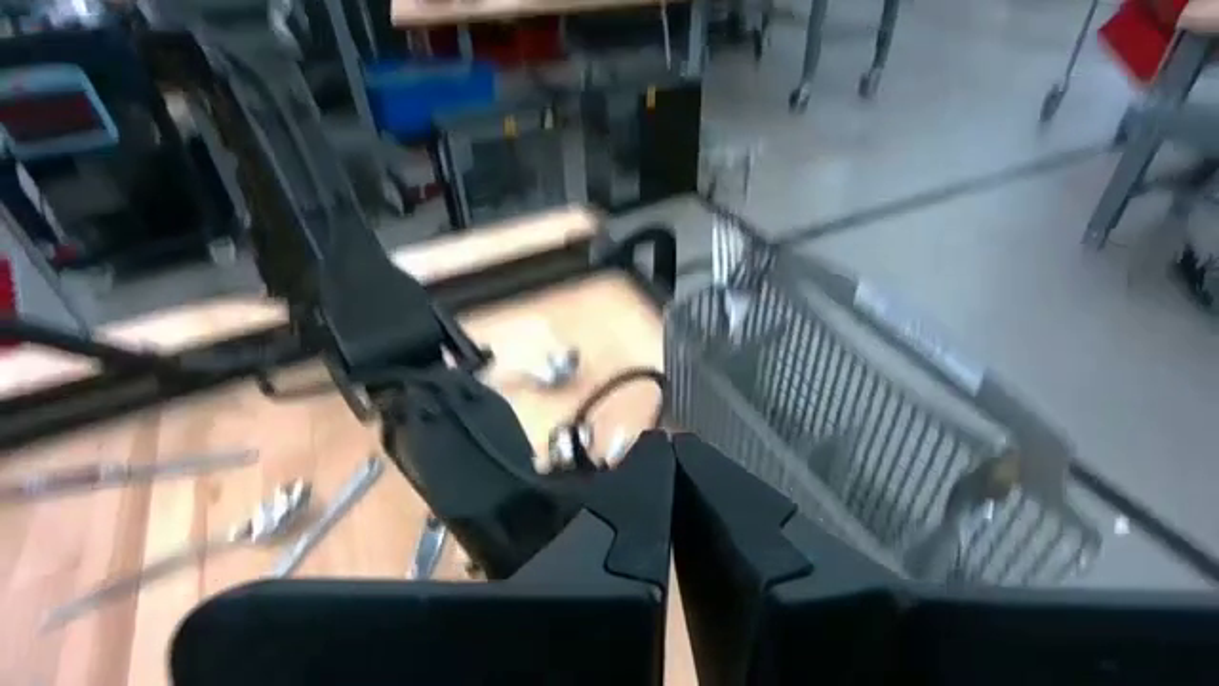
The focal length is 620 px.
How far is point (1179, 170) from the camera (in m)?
2.240
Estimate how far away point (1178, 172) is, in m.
2.236
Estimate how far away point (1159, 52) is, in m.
2.890
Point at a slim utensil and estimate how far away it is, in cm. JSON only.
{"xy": [277, 513], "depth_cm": 53.0}
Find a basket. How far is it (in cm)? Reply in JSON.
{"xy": [823, 387], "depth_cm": 47.4}
